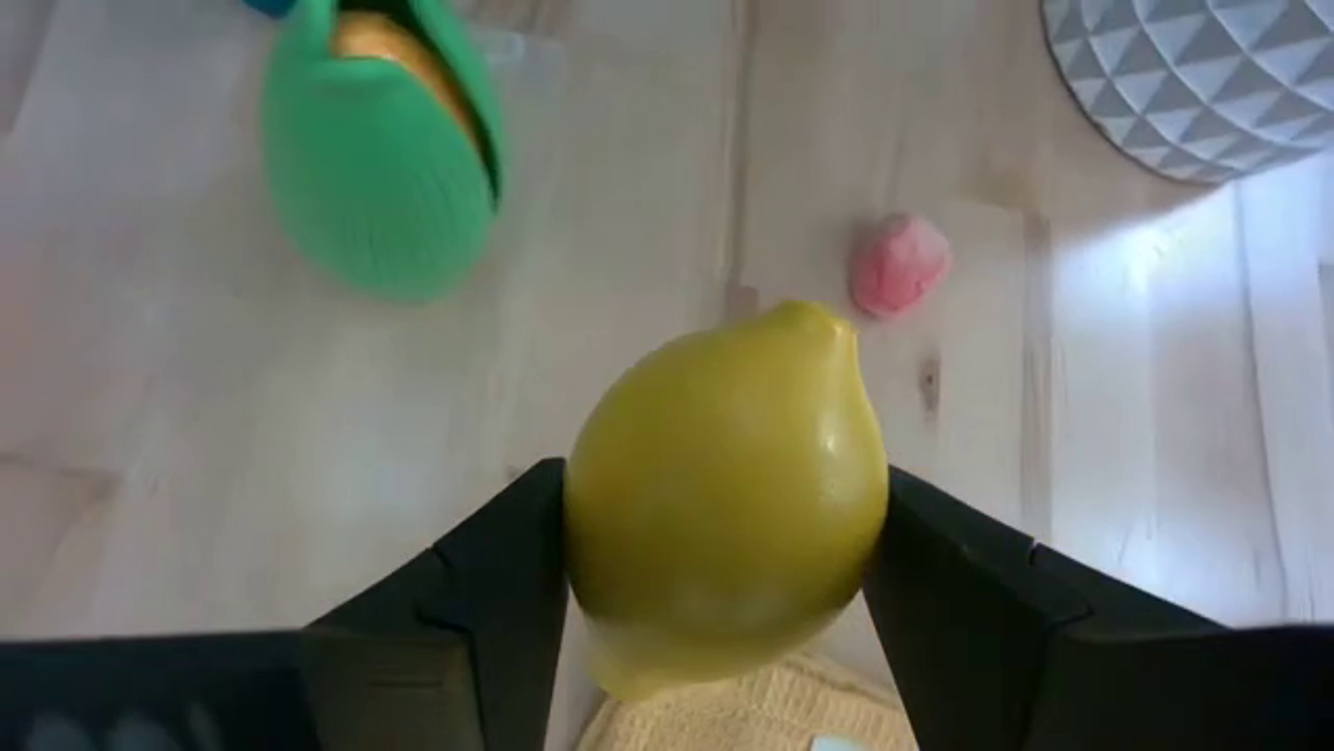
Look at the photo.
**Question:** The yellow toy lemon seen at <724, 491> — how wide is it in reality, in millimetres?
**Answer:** 43

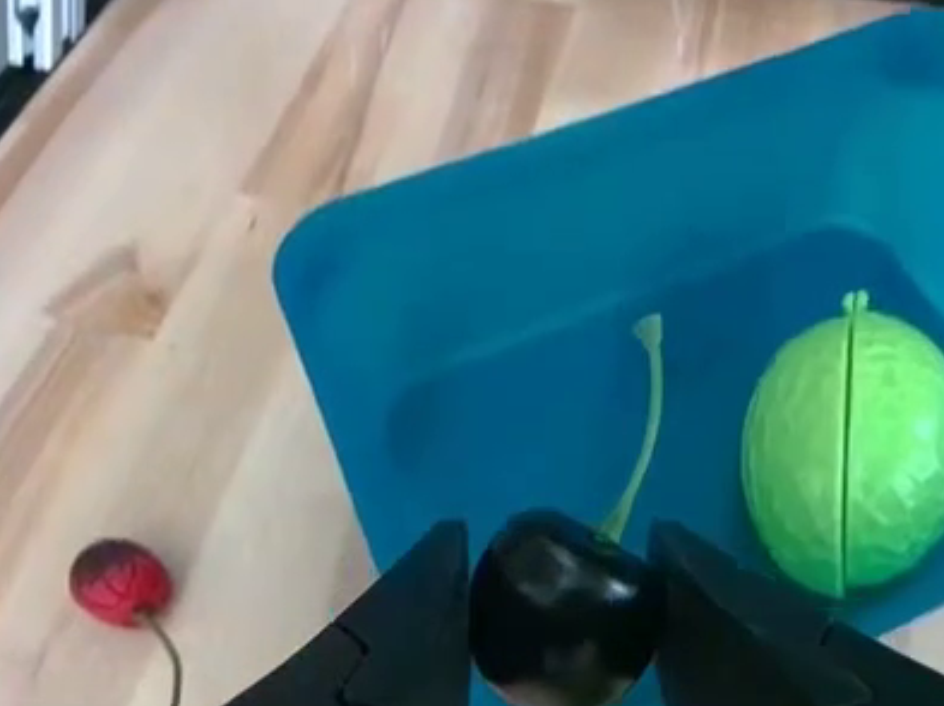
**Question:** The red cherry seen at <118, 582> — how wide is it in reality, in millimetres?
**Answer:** 24

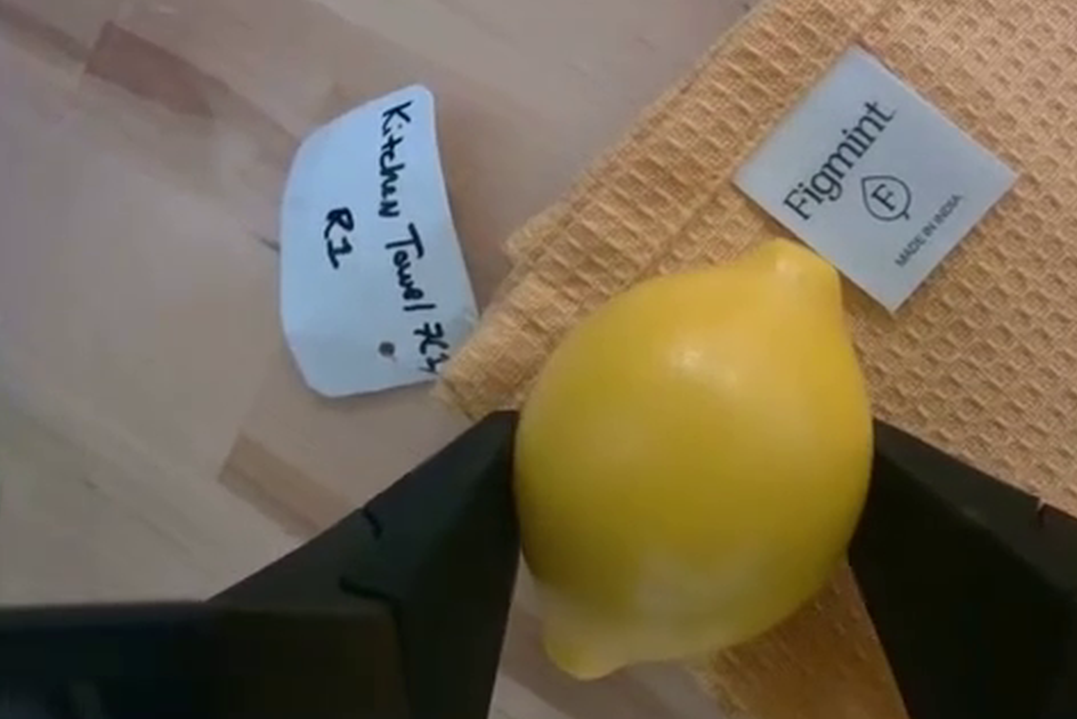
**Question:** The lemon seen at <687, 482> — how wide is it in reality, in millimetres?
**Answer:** 44

